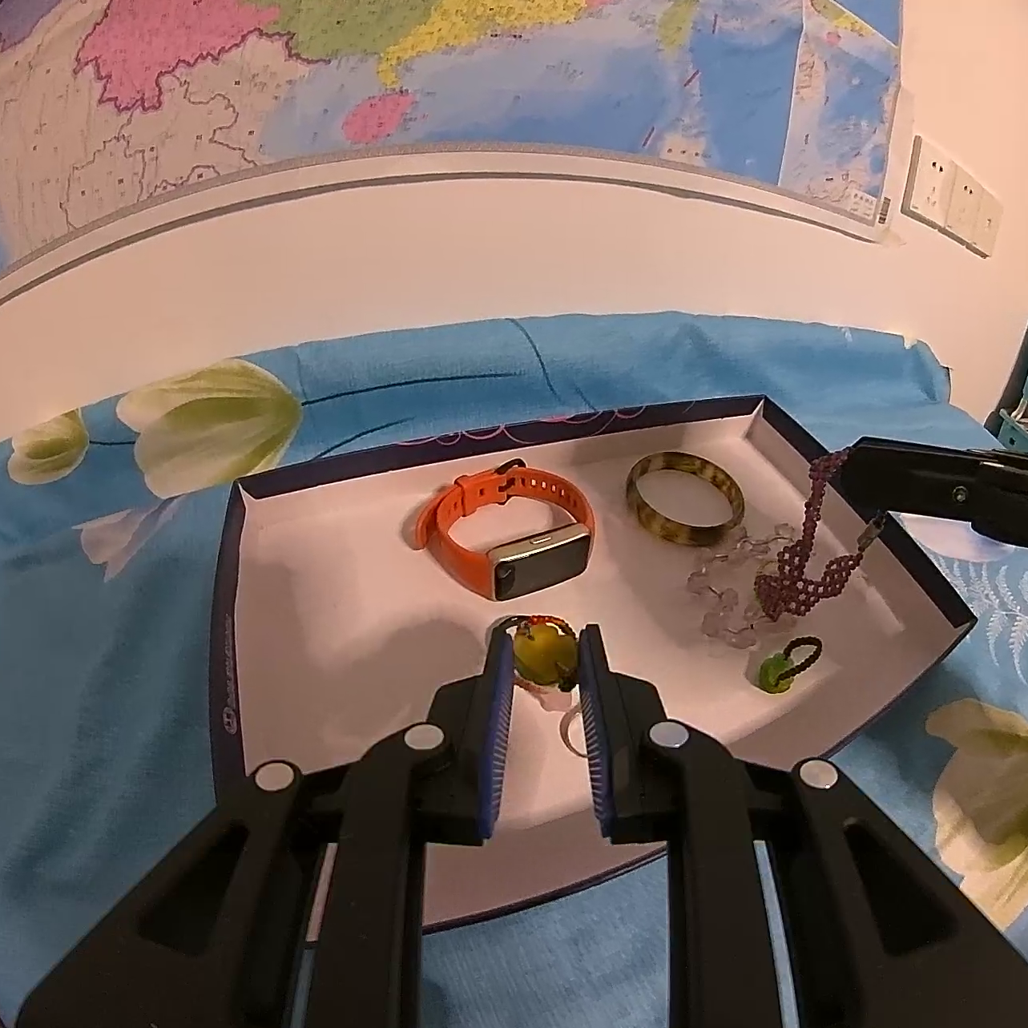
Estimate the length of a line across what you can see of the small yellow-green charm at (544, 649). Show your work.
Actual span ~ 1.7 cm
Opposite edges: (543, 686), (546, 622)
Span in pixels = sqrt((546 - 543)**2 + (686 - 622)**2) = 64 px
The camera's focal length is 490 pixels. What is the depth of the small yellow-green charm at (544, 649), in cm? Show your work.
Distance = focal length * actual span / span in pixels = 490 * 1.7 / 64 = 13.0 cm
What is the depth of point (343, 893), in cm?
4.5
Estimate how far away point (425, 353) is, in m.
0.27
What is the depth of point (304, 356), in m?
0.25
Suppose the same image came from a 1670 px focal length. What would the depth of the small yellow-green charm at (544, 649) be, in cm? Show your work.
Distance = focal length * actual span / span in pixels = 1670 * 1.7 / 64 = 44.4 cm
